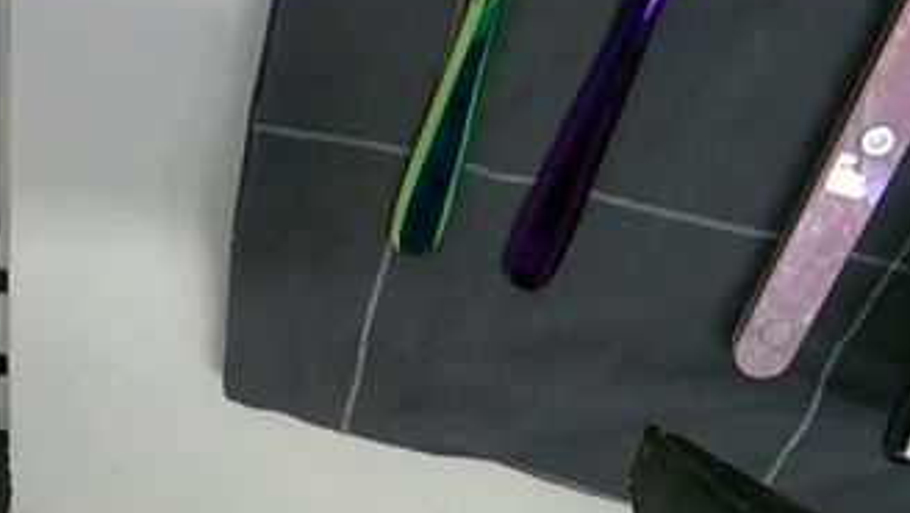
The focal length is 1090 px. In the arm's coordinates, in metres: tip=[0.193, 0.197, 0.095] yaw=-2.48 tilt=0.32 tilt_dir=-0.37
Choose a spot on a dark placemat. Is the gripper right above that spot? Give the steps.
Dark placemat: at (420, 353)
Where the gripper would land: (401, 174)
Offset right in the image ≈ 0.004 m
Offset up in the image ≈ -0.045 m
Image right, in the arm's axes = (cos(yaw), sin(yaw)) = (cos(-2.48), sin(-2.48)) = (-0.789, -0.614)
Image up, in the arm's axes = (-sin(yaw), cos(yaw)) = (0.614, -0.789)
Move = offset right * image right + offset up * image up = 0.004 * (-0.789, -0.614) + (-0.045) * (0.614, -0.789) = (-0.031, 0.033) m
New position = tip + move = (0.193, 0.197) + (-0.031, 0.033) = (0.162, 0.230) m
Length of the move = sqrt((-0.031)^2 + 0.033^2) = 0.045 m
Lined up (within 0.02 m)? 0.045 >= 0.02, so no
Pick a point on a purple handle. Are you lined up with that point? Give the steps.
Purple handle: at (550, 214)
Where the gripper would land: (401, 174)
Offset right in the image ≈ 0.030 m
Offset up in the image ≈ -0.008 m
Image right, in the arm's axes = (cos(yaw), sin(yaw)) = (cos(-2.48), sin(-2.48)) = (-0.789, -0.614)
Image up, in the arm's axes = (-sin(yaw), cos(yaw)) = (0.614, -0.789)
Move = offset right * image right + offset up * image up = 0.030 * (-0.789, -0.614) + (-0.008) * (0.614, -0.789) = (-0.029, -0.012) m
New position = tip + move = (0.193, 0.197) + (-0.029, -0.012) = (0.164, 0.185) m
Length of the move = sqrt((-0.029)^2 + (-0.012)^2) = 0.031 m
Lined up (within 0.02 m)? 0.031 >= 0.02, so no
